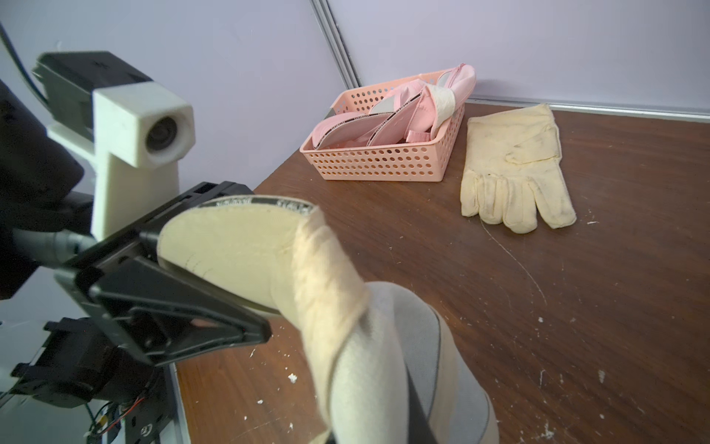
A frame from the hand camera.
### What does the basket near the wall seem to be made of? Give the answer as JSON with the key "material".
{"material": "plastic"}

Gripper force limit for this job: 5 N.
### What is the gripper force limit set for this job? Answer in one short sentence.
The gripper force limit is 5 N.

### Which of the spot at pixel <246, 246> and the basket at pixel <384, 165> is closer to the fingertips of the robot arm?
spot at pixel <246, 246>

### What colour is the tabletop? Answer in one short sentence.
The tabletop is brown.

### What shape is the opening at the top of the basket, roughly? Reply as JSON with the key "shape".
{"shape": "rectangular"}

